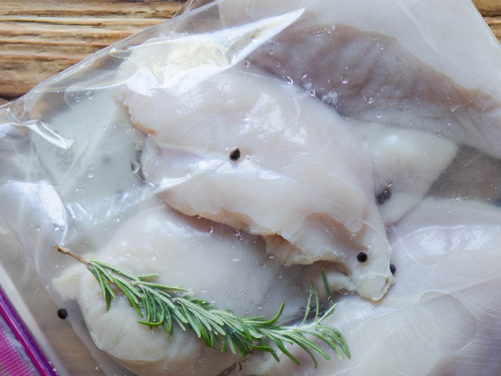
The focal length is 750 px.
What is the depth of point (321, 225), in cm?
34.9
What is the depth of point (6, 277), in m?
0.366
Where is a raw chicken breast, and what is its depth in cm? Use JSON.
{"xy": [447, 328], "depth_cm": 36.4}
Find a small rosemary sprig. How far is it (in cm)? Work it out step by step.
Pixel: (212, 317)
Edges: (58, 249), (347, 353)
Size in pixels = √((347 − 58)² + (353 − 249)²) = 307 px
Physical size ≈ 14.0 cm
Distance from the camera = focal length × physical size ÷ size in pixels = 750 × 14.0 ÷ 307 = 34.2 cm
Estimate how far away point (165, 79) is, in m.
0.355
